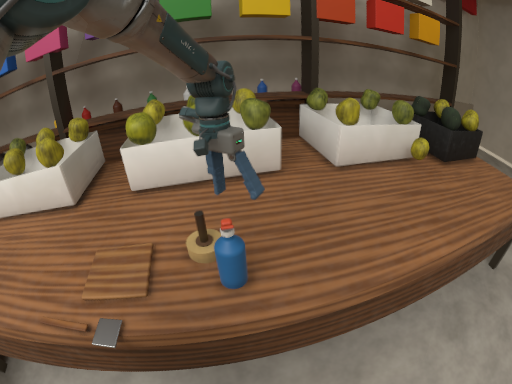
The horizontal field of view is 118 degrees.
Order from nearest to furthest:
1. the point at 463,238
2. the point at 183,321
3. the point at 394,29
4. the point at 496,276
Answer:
the point at 183,321, the point at 463,238, the point at 496,276, the point at 394,29

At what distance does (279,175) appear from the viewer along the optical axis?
138.2 cm

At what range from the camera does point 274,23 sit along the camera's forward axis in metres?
2.624

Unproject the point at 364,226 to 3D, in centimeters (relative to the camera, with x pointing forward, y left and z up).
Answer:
(97.4, -45.7, -14.5)

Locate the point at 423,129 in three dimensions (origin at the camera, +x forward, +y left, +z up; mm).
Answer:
(1626, -1331, 497)

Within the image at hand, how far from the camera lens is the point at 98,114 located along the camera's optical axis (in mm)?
2682

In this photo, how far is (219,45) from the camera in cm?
264.4

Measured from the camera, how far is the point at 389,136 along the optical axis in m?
1.393

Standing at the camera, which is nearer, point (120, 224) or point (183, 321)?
point (183, 321)

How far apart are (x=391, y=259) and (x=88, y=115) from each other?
2.928 m

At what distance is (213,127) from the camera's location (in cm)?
47.1

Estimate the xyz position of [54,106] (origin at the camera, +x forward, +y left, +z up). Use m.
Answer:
(1.760, 1.957, 0.831)

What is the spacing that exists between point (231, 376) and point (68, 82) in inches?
139.44

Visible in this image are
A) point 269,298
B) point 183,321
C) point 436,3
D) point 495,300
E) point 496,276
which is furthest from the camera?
point 436,3

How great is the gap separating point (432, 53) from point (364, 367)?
4803mm

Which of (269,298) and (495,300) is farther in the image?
(495,300)

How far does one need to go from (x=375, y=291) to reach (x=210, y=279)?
0.560 meters

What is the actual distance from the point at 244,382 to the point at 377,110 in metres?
2.164

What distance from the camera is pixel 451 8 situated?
2109 millimetres

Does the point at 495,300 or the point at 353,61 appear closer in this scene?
the point at 495,300

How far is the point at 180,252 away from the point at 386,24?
2.930 metres

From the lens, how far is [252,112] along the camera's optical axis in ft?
4.017

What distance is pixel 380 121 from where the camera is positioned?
72.72 inches
